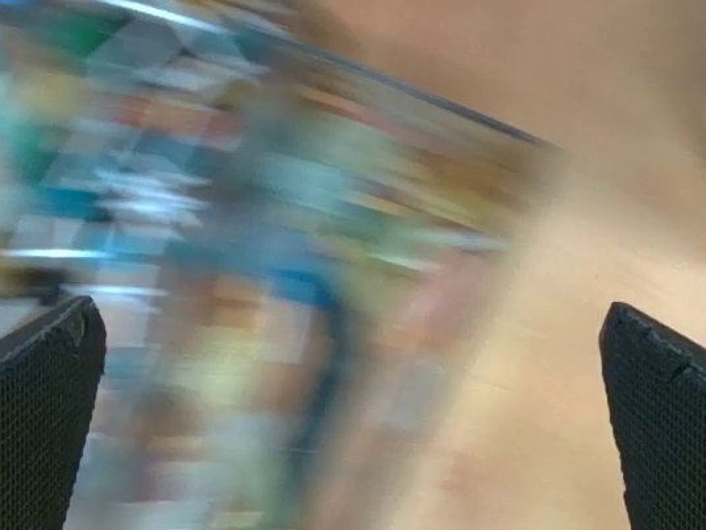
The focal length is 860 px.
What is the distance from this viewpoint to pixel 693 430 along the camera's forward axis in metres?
0.11

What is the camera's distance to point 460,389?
27.4cm

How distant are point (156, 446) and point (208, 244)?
0.231ft

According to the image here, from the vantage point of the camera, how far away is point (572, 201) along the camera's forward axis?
26.9cm

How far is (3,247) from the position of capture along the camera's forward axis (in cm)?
32.0

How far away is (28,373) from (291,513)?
0.587 feet

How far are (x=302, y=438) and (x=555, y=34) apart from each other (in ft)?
0.51

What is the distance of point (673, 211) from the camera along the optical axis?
261 mm

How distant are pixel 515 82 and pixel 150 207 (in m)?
0.13

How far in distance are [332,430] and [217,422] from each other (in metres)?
0.04

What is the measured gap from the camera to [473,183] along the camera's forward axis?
266 mm

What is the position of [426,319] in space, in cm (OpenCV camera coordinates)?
(2.3, 1.7, 27.2)

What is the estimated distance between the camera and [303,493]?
0.28 m

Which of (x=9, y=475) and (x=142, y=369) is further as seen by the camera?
(x=142, y=369)

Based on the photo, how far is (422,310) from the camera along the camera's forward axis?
0.895 feet

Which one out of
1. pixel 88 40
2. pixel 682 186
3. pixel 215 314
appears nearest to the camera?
pixel 682 186

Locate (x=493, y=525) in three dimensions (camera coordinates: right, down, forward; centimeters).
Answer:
(4.3, 8.0, 27.0)

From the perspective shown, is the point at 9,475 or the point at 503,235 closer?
the point at 9,475

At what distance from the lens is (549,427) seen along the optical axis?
0.27 metres

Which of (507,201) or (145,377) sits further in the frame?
(145,377)

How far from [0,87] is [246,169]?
116 mm

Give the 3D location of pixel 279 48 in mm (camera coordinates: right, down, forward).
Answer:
(-25, -74, 286)

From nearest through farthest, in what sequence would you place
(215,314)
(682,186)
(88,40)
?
(682,186) < (215,314) < (88,40)
